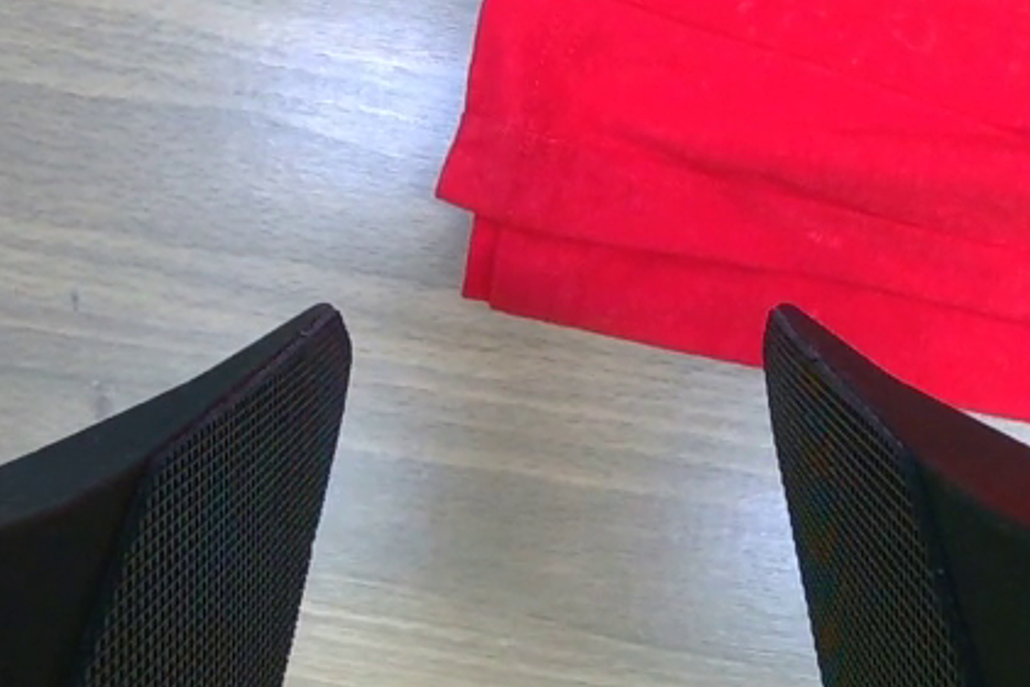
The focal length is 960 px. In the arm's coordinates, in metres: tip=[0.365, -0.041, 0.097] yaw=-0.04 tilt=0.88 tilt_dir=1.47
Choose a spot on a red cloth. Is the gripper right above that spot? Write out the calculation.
Red cloth: pixel (1006, 106)
Going straight down, the gripper lands at: (542, 292)
Offset right in the picture ≈ 0.113 m
Offset up in the picture ≈ 0.044 m
Picture right, in the arm's axes = (cos(yaw), sin(yaw)) = (cos(-0.04), sin(-0.04)) = (0.999, -0.040)
Picture up, in the arm's axes = (-sin(yaw), cos(yaw)) = (0.040, 0.999)
Move = offset right · picture right + offset up · picture up = 0.113 · (0.999, -0.040) + 0.044 · (0.040, 0.999) = (0.115, 0.039) m
New position = tip + move = (0.365, -0.041) + (0.115, 0.039) = (0.480, -0.002) m
Distance to move = √(0.115² + 0.039²) = 0.121 m
Lined up (within 0.02 m)? 0.121 ≥ 0.02, so no
